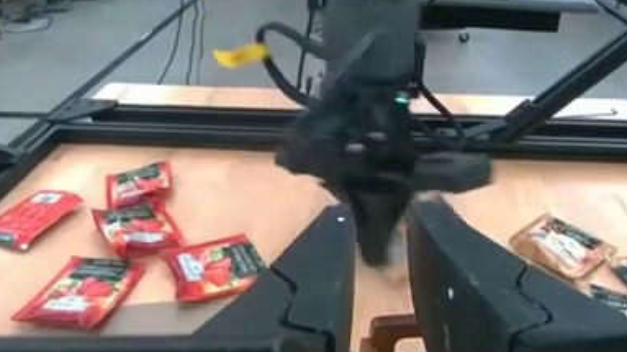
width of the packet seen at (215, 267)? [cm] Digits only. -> 6.8
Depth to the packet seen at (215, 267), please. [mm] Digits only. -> 415
